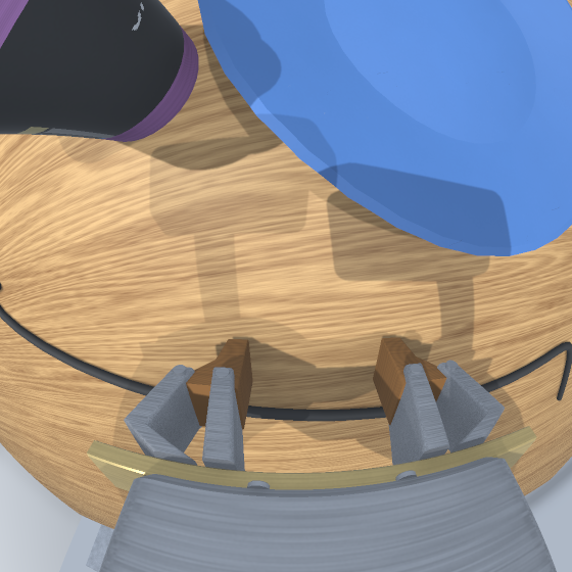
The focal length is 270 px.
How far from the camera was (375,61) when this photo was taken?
0.062m

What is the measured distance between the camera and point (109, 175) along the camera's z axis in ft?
0.269

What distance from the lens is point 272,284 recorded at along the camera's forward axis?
0.322 ft

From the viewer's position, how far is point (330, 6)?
54 mm

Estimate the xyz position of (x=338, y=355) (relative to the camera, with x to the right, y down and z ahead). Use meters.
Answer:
(0.023, 0.030, 0.110)

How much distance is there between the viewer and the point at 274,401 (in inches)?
4.80

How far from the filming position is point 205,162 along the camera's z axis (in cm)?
8.1

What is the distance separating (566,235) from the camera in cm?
8.4

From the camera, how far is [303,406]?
0.123 metres

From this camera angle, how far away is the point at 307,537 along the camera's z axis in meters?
0.033
